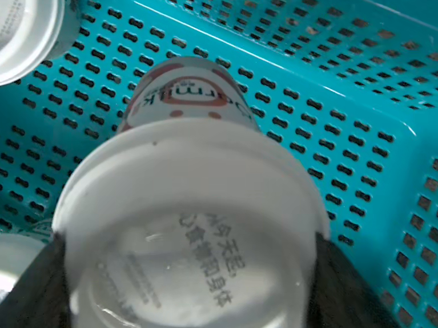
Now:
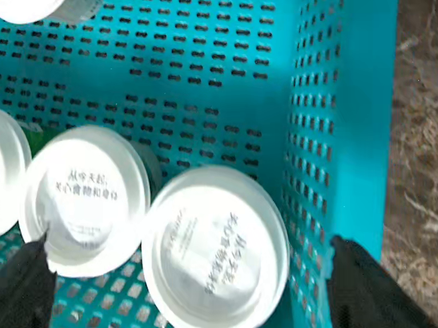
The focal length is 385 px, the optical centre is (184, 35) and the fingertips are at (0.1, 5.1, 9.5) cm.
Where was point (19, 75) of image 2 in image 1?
[48, 139]
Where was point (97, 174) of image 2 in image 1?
out of view
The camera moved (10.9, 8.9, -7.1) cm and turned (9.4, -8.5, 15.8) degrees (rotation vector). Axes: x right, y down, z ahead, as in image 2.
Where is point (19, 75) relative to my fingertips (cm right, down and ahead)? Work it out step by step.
Same point in image 1: (48, 139)
Lens distortion: small
Without the rotation = (48, 139) rotated by (-9.4, 8.5, -15.8) degrees = (145, 232)
Disparity in y = 232 − 75 = 157 px
Pixels from centre = 232 − 35 = 197 px
Depth = (focal length × move down − pixels from centre × move ahead) ÷ disparity = (385 × 8.9 − 197 × (-7.1)) ÷ 157 = (3426.5 − (-1398.7)) ÷ 157 = 4825.2 ÷ 157 = 30.7 cm
Right of the camera ≈ -13.2 cm
Down from the camera ≈ 2.9 cm
Offset = (right, down, depth) − fingertips = (-13.2, 2.9, 30.7) − (0.1, 5.1, 9.5) = (-13.3, -2.2, 21.2) cm
Between the fingers? no
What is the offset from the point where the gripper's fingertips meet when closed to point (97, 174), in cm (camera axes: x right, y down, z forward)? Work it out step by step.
Same point in image 1: out of view, so can't triangulate
Depth by eye ≈ 20.5 cm
Right of the camera ≈ -4.6 cm
Down from the camera ≈ 6.9 cm
Offset = (right, down, depth) − fingertips = (-4.6, 6.9, 20.5) − (0.1, 5.1, 9.5) = (-4.7, 1.8, 11.0) cm
Between the fingers? no
